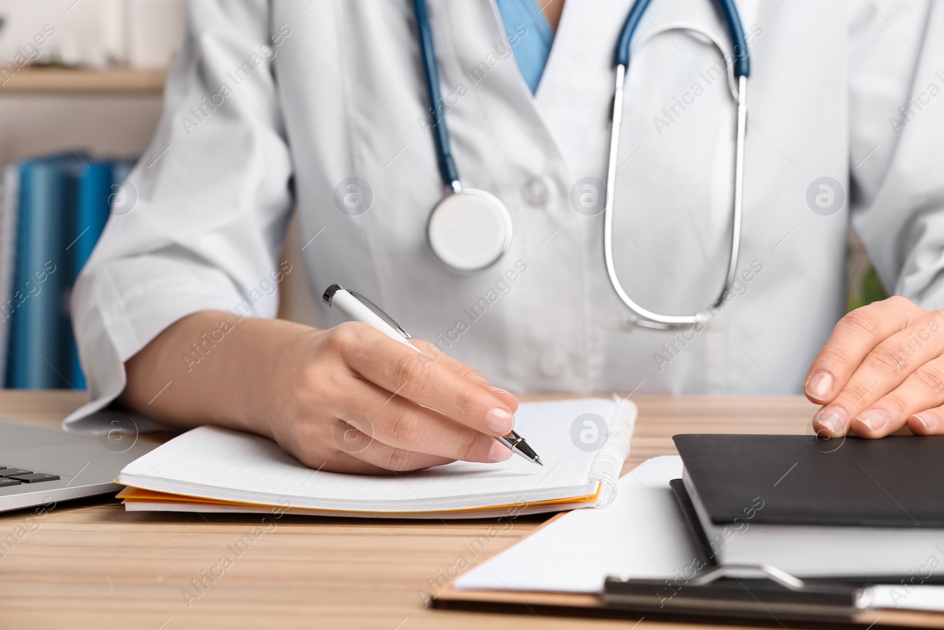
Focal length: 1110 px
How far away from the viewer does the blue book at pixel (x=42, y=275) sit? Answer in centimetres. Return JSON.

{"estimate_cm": 125.5}

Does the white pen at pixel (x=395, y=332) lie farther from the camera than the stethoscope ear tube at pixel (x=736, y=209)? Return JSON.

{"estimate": false}

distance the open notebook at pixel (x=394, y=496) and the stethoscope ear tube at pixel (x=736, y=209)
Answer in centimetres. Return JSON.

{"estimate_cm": 37.0}

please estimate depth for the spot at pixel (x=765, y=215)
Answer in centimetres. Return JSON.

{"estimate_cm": 80.6}

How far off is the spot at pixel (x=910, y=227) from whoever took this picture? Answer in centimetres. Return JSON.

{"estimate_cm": 80.7}

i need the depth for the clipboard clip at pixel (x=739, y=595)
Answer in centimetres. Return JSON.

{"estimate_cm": 41.5}

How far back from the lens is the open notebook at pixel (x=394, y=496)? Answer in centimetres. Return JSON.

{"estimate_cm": 51.8}

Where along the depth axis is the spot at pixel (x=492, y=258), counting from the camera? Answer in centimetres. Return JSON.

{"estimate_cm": 77.2}

